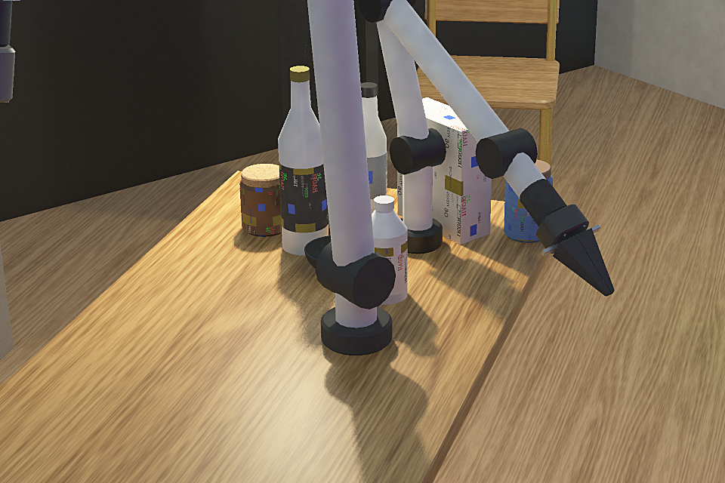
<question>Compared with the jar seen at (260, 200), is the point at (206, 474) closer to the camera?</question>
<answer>Yes</answer>
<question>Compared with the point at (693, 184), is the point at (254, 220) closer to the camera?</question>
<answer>Yes</answer>
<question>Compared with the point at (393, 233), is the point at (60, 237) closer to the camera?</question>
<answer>No</answer>
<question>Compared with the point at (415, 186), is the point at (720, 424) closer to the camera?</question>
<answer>No</answer>
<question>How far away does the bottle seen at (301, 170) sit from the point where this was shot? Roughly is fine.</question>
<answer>About 2.3 meters</answer>
